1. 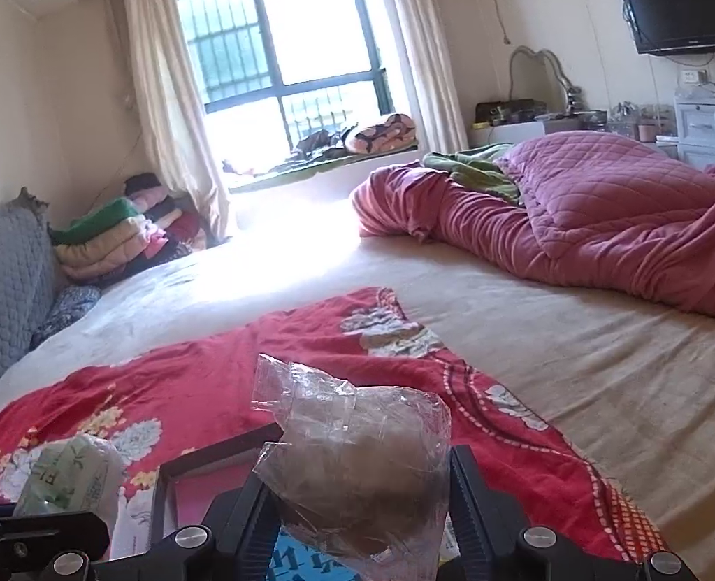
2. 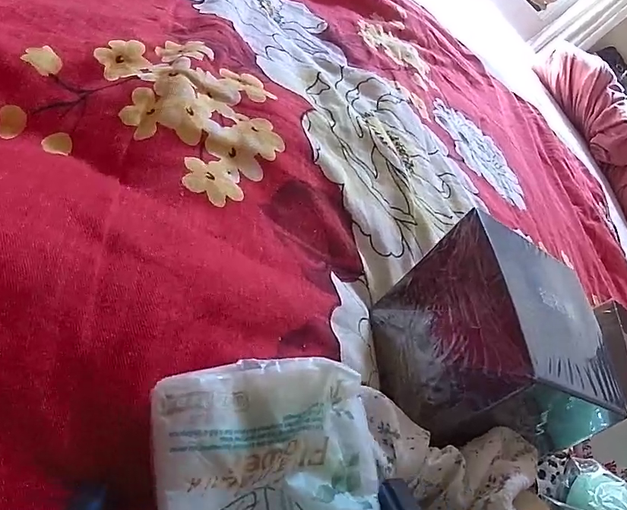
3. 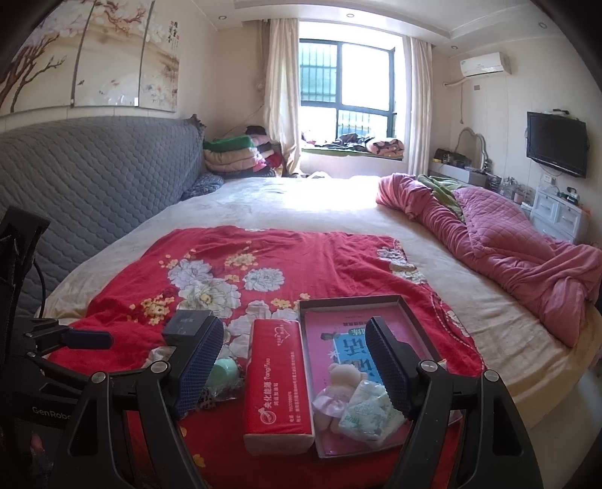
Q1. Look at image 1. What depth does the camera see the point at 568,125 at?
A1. Approximately 2.37 metres.

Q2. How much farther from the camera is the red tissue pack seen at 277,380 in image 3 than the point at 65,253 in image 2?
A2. 0.13 metres.

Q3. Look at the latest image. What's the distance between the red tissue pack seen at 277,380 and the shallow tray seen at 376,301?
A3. Approximately 0.30 metres.

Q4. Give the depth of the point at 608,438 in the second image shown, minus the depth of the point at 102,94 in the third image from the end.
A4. -2.24 metres.

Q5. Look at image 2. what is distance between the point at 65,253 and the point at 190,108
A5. Approximately 0.09 metres.

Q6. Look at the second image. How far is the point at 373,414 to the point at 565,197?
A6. Approximately 0.47 metres.

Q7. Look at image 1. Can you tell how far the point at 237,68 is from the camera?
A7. Approximately 3.33 metres.

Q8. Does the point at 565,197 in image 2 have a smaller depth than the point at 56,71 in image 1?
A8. Yep.

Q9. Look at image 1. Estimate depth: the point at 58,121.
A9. Approximately 2.38 metres.

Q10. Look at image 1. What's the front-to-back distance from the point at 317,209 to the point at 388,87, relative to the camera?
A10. Approximately 0.62 metres.

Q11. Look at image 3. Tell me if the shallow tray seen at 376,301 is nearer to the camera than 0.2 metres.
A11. Nope.

